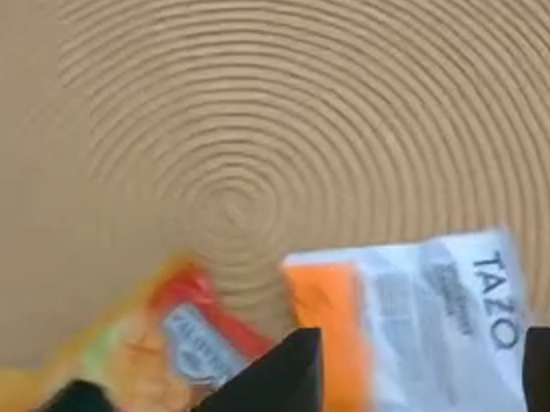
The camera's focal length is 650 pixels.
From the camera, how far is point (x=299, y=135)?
24.9 centimeters
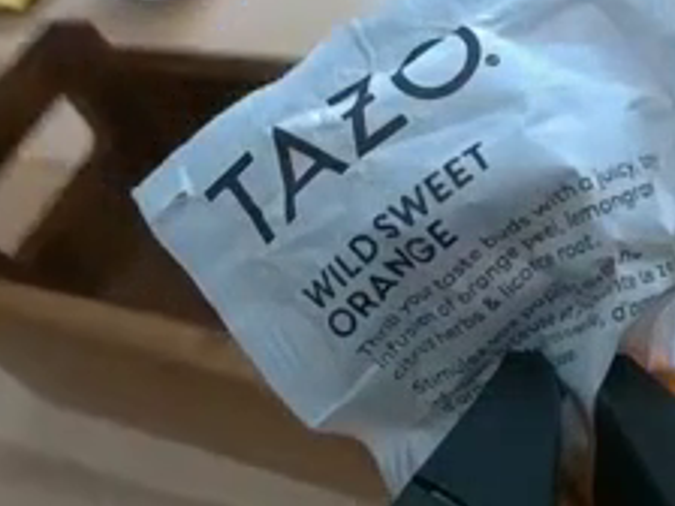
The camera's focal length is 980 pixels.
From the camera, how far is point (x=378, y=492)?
20.8 centimeters
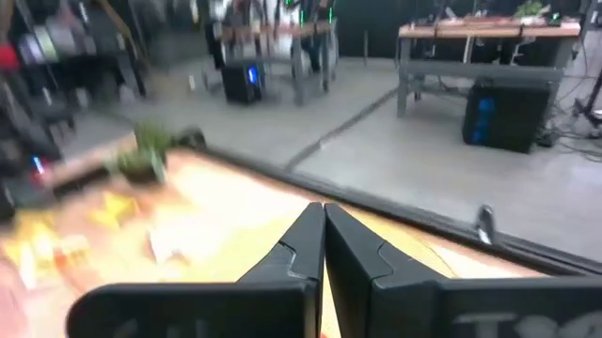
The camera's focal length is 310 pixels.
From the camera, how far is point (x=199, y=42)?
487.0 centimeters
